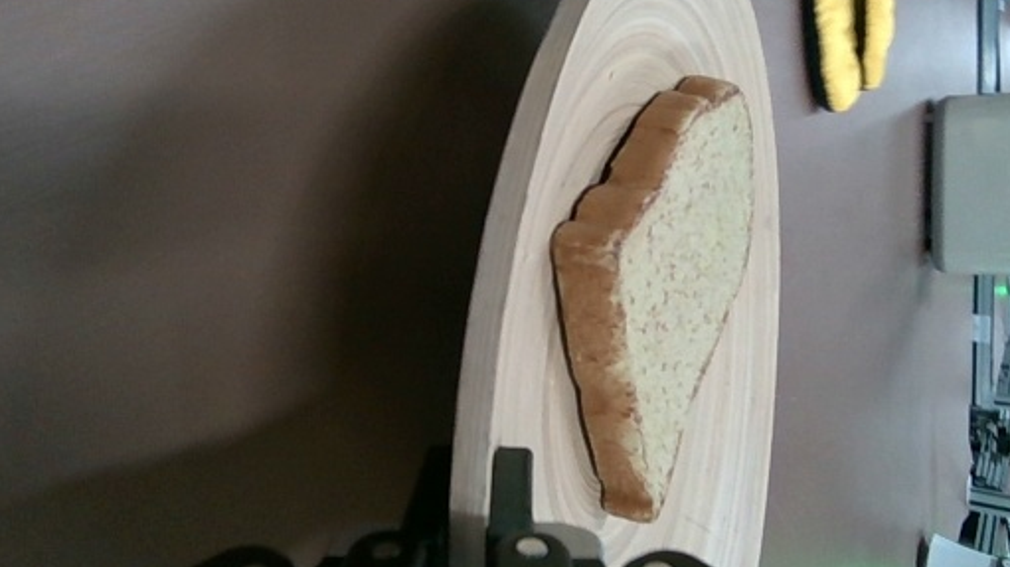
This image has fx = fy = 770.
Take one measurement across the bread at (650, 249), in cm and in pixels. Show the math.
Real size ≈ 12.2 cm
Opposite edges: (586, 430), (710, 80)
Size in pixels = √((710 - 586)² + (430 - 80)²) = 371 px
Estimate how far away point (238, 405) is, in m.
0.177
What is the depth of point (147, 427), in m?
0.159
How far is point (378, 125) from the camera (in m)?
0.211
